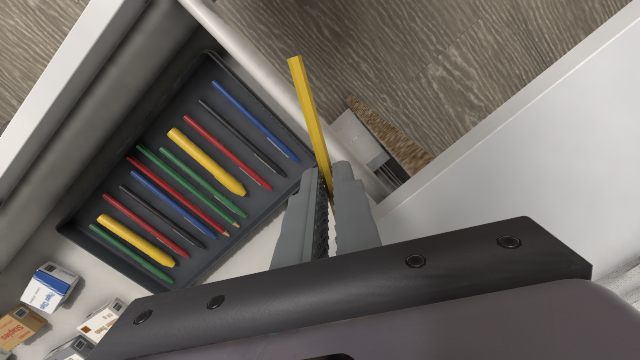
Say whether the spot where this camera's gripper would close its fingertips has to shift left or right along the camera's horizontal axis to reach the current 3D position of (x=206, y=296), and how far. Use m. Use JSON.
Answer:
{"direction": "left", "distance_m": 0.036}

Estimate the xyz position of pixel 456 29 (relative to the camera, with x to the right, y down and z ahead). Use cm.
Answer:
(39.8, -43.9, 82.5)

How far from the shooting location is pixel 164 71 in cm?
33.6

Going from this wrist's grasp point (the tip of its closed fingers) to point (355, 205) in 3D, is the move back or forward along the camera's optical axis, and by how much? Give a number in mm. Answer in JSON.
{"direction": "back", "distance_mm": 66}

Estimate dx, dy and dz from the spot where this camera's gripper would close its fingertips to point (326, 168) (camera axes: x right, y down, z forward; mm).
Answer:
(-2, -8, -9)

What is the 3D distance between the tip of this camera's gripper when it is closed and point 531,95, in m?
0.179

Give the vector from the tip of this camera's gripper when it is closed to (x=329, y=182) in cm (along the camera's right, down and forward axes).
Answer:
(0.0, 0.1, -0.6)

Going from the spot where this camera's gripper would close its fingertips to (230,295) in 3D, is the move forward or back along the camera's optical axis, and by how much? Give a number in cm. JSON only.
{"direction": "back", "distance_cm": 11.3}

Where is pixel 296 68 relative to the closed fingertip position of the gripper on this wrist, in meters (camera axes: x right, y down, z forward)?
(-0.019, -0.062, -0.031)

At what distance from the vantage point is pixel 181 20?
27.8 cm

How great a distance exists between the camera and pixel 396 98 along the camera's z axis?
895mm

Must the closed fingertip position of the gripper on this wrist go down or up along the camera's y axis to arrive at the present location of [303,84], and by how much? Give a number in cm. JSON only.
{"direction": "up", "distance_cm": 5.4}

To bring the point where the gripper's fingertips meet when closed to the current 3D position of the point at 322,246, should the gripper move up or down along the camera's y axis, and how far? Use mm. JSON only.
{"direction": "down", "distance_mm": 27}

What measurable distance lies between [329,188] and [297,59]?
7.8 centimetres

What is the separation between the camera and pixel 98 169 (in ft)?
1.247

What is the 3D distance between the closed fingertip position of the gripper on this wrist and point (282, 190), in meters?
0.217

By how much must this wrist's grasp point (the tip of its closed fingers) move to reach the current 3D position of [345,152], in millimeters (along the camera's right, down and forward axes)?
(22, -31, 128)

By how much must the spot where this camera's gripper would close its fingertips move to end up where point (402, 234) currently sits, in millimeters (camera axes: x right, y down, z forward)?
(70, 49, 75)
